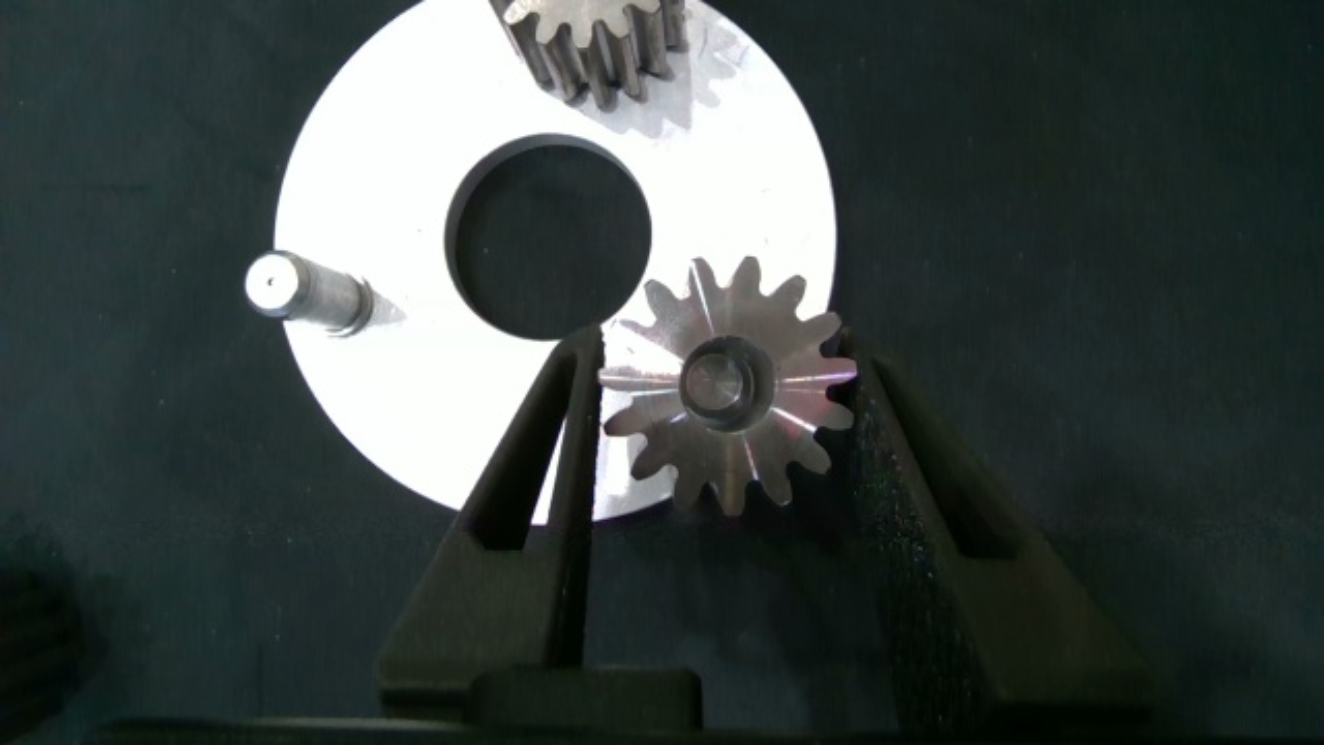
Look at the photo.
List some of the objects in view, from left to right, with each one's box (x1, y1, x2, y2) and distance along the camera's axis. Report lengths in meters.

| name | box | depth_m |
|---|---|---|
| metal pin | [246, 250, 372, 335] | 0.134 |
| round metal plate | [275, 0, 836, 519] | 0.159 |

